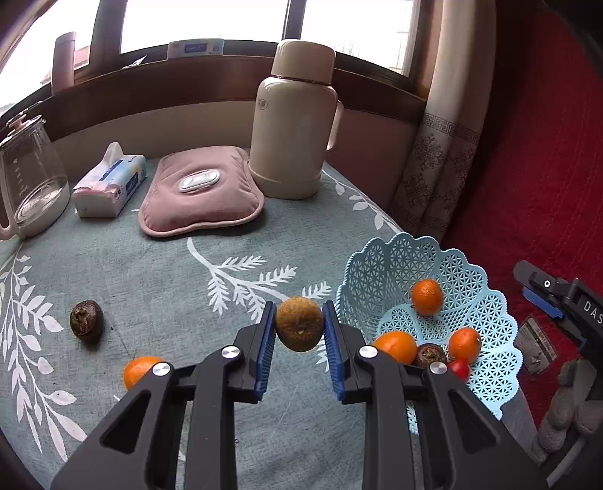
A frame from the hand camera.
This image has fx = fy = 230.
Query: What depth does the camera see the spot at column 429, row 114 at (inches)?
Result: 25.2 in
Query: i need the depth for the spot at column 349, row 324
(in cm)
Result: 18.2 cm
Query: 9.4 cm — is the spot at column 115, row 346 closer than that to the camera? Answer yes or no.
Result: no
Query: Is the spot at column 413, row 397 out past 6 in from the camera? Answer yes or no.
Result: no
